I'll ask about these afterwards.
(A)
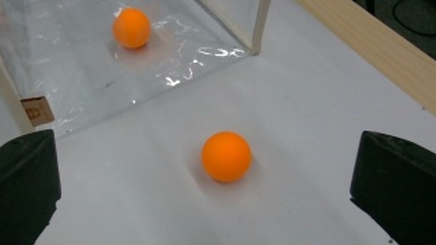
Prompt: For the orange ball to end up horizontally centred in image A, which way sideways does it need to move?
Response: right

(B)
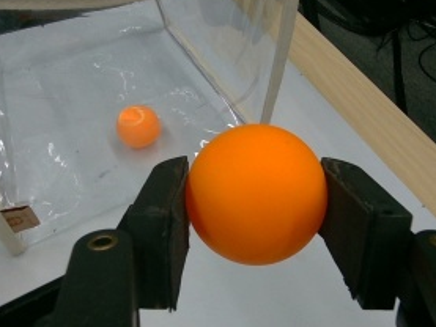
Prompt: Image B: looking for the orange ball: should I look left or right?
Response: left

